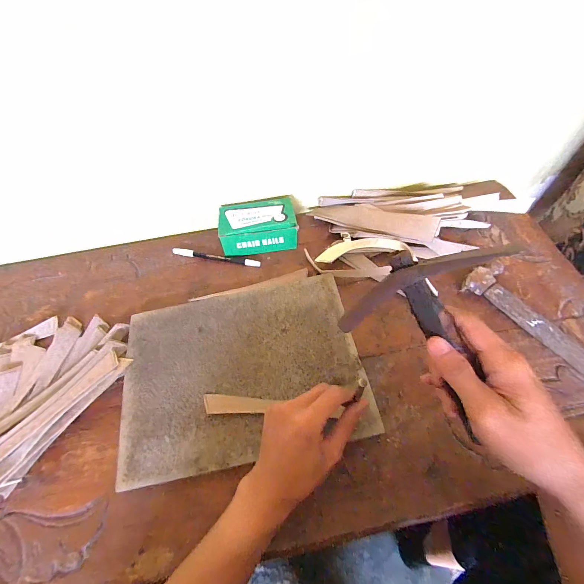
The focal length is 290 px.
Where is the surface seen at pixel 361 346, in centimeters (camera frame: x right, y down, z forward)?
(9.3, 7.3, 39.6)

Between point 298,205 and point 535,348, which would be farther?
point 298,205

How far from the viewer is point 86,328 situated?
0.41m

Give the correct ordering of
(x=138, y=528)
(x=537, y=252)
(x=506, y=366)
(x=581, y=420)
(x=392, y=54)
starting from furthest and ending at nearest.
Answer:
(x=392, y=54) → (x=537, y=252) → (x=581, y=420) → (x=138, y=528) → (x=506, y=366)

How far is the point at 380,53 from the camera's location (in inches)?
22.56

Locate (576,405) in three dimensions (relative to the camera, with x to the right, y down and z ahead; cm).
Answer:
(33.8, 13.4, 34.9)

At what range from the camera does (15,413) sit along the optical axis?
354 mm

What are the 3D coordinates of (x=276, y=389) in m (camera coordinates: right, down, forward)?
(-0.019, 0.118, 0.355)

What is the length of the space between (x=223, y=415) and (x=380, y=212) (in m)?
0.39

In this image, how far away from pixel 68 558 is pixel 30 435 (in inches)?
5.11

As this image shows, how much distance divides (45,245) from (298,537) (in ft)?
4.12

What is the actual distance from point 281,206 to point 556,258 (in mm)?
430

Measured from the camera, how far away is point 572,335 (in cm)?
38.7

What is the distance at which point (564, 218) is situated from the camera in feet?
1.77

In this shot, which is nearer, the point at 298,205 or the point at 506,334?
the point at 506,334

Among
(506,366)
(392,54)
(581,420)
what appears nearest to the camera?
(506,366)

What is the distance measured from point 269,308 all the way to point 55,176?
115.4cm

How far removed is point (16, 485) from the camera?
323 mm

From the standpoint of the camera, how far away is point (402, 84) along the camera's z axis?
1.934ft

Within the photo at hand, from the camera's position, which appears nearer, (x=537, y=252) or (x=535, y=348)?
(x=535, y=348)

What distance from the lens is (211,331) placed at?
39.9cm

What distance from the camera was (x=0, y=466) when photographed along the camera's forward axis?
1.021ft

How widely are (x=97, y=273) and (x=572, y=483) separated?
1.962 feet
